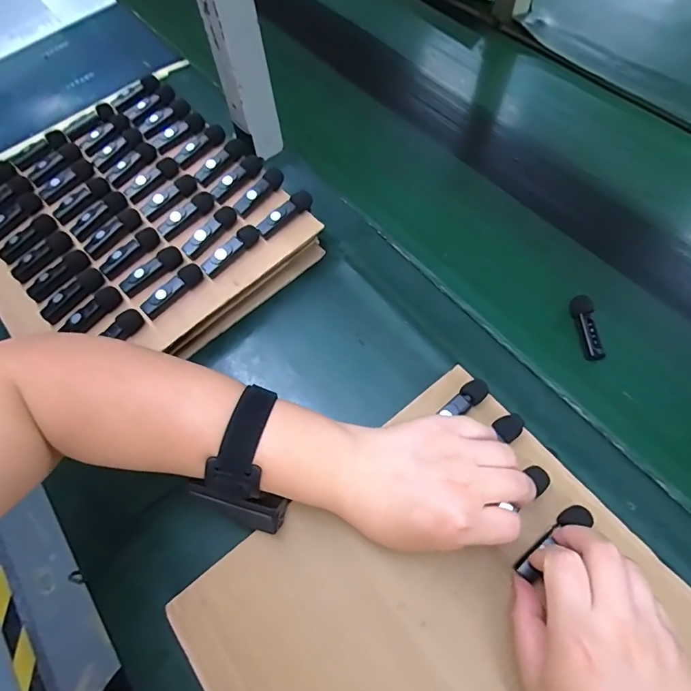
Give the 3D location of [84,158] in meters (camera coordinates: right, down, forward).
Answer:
(-0.298, -0.214, 0.502)

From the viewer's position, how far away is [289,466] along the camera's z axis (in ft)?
0.891

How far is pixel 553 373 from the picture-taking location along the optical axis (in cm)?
40.9

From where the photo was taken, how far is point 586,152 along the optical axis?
640mm

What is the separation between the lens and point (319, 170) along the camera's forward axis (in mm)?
571

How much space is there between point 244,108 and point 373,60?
0.309 meters

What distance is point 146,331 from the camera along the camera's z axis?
414mm

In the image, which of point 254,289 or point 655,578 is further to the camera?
point 254,289

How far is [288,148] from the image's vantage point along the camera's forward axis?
1.759ft

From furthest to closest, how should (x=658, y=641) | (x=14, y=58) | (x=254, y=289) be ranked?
(x=14, y=58), (x=254, y=289), (x=658, y=641)

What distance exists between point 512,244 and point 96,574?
1.818 feet

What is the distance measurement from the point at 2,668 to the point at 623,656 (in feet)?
4.136

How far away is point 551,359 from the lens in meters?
0.418

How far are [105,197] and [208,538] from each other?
36.5cm

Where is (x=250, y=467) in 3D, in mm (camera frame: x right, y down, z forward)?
(-59, 75, 270)

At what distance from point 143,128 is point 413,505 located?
0.508 meters

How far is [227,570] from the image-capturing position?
33.3 centimetres

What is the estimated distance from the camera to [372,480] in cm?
26.9

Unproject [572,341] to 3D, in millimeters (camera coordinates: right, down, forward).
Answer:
(221, -4, 429)

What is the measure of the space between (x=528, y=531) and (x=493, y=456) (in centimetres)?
8.5

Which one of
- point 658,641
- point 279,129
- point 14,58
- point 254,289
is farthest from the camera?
point 14,58

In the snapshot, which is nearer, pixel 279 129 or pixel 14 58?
pixel 279 129

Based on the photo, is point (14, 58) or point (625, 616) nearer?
point (625, 616)
